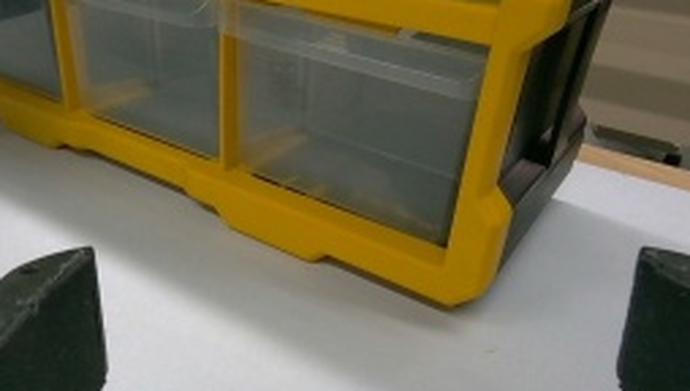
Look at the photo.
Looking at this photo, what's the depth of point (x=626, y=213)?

343 mm.

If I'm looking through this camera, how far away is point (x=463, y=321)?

242 mm.

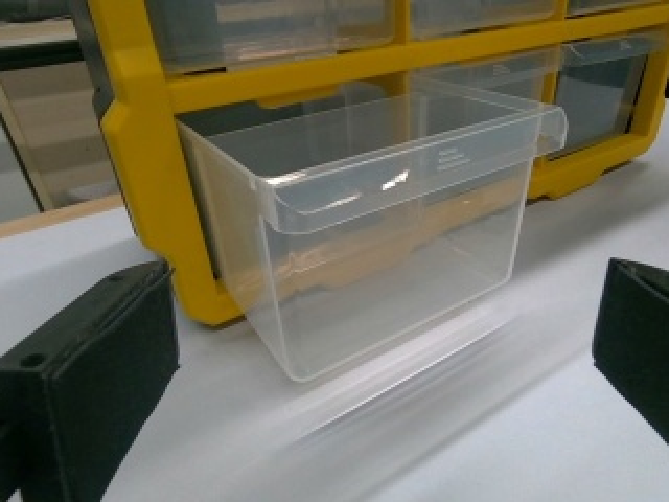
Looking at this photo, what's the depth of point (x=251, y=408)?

184 mm.

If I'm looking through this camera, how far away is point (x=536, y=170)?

318 mm.

